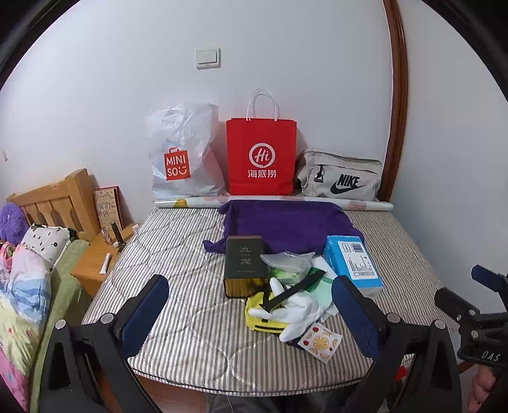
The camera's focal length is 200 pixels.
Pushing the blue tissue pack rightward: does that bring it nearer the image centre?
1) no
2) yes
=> 1)
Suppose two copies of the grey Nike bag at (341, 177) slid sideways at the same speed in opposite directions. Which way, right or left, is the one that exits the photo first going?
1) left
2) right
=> 2)
